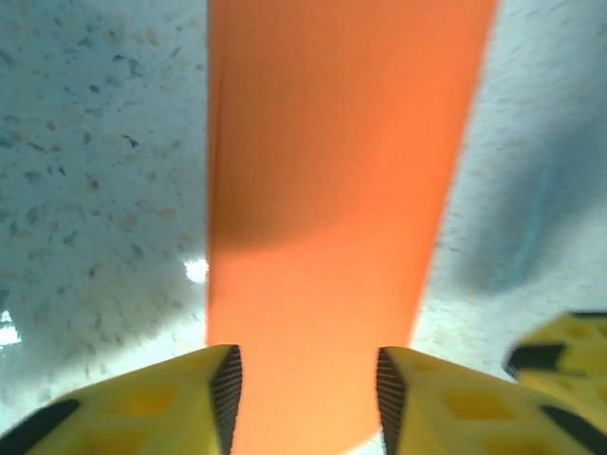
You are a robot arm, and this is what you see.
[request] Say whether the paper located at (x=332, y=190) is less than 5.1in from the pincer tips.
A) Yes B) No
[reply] A) Yes
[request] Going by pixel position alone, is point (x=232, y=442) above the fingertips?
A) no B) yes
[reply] A) no
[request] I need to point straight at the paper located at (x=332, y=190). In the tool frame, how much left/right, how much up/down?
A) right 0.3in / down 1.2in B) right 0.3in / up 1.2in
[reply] B) right 0.3in / up 1.2in
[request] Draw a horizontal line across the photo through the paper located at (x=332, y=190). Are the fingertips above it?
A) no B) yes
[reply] A) no
